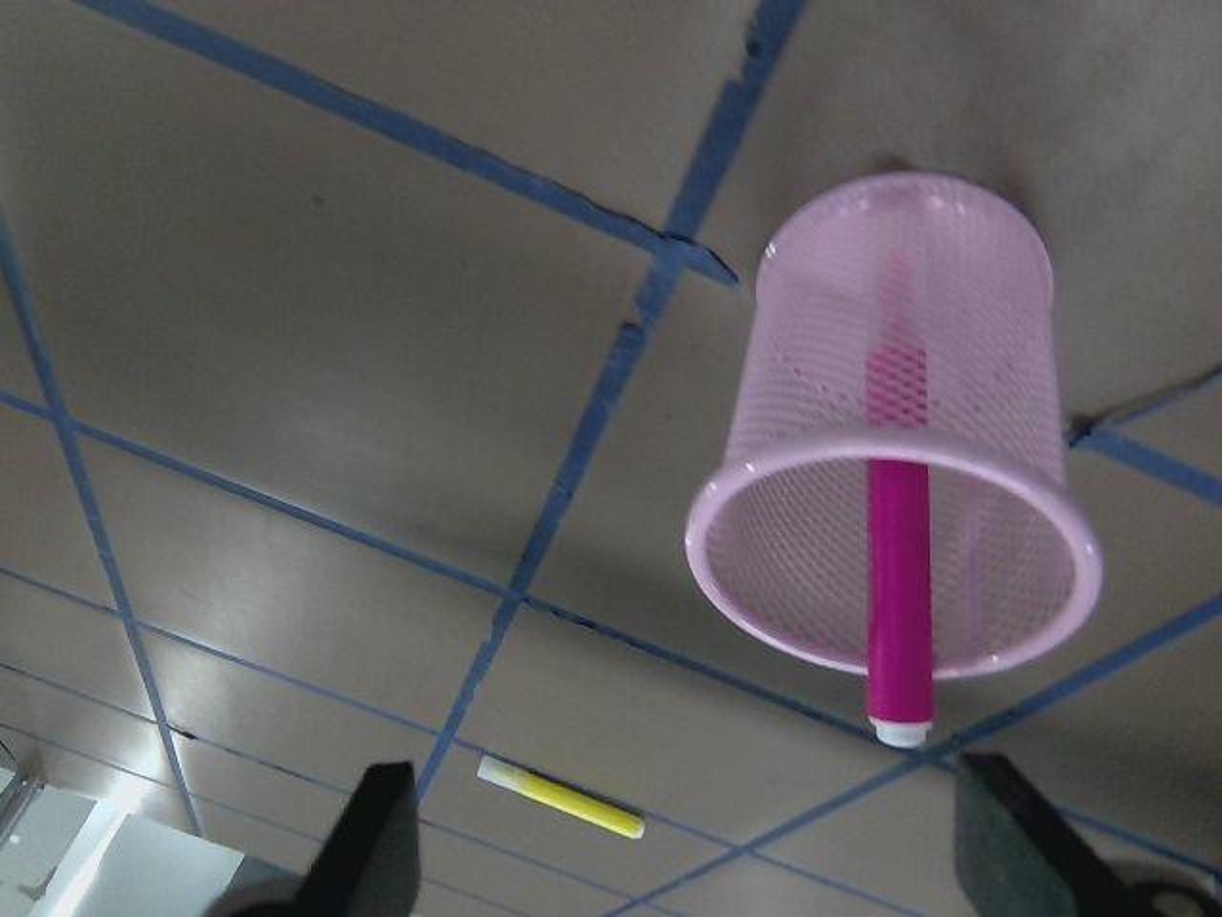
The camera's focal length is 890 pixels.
| the cup at pixel column 823, row 304 span | 14 cm |
| true width of the cup at pixel column 823, row 304 | 8 cm |
| lens-to-cup at pixel column 823, row 304 distance | 21 cm |
| true distance the cup at pixel column 823, row 304 to the pen at pixel column 894, row 572 | 6 cm |
